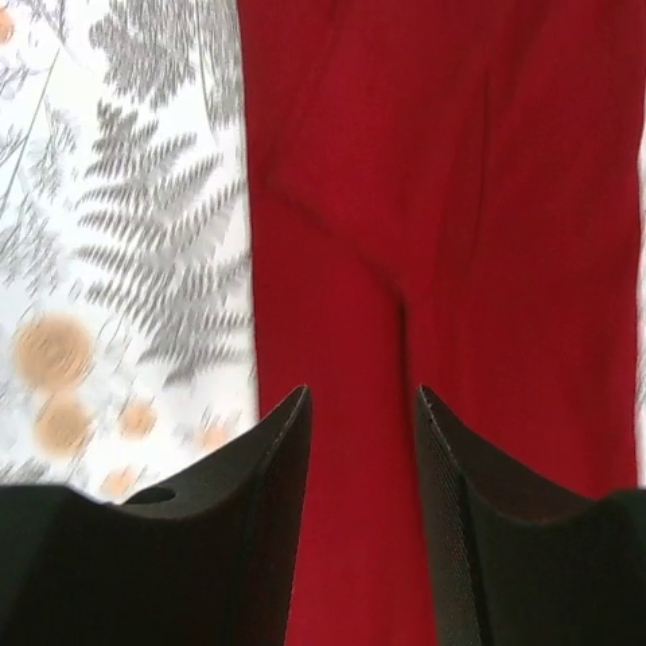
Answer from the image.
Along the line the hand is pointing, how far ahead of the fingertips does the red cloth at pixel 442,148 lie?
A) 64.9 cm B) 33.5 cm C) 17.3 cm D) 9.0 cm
C
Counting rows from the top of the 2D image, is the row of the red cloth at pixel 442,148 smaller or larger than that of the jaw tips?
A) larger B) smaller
B
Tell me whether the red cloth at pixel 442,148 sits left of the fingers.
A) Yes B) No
B
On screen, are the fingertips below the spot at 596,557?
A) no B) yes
A
